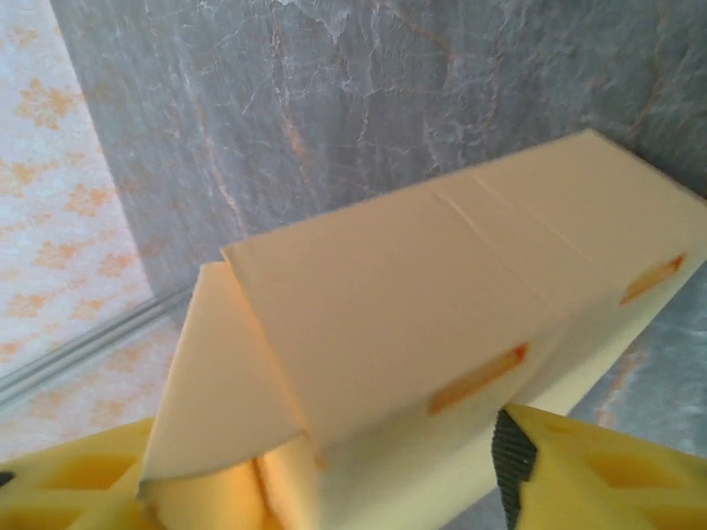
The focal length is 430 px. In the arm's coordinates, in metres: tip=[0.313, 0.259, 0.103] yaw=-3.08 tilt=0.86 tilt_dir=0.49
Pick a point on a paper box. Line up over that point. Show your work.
Paper box: pixel (420, 287)
Going straight down, the gripper lands at: (558, 241)
Offset right in the picture ≈ -0.002 m
Offset up in the picture ≈ 0.028 m (as if seen from straight overhead; perspective puts the point's pixel below the landing spot)
Picture right, in the arm's axes = (cos(yaw), sin(yaw)) = (cos(-3.08), sin(-3.08)) = (-0.998, -0.062)
Picture up, in the arm's axes = (-sin(yaw), cos(yaw)) = (0.062, -0.998)
Move = offset right × picture right + offset up × picture up = -0.002 × (-0.998, -0.062) + 0.028 × (0.062, -0.998) = (0.004, -0.028) m
New position = tip + move = (0.313, 0.259) + (0.004, -0.028) = (0.317, 0.231) m
Distance to move = √(0.004² + (-0.028)²) = 0.028 m
Lined up to begin with (within 0.02 m)? 0.028 ≥ 0.02, so no
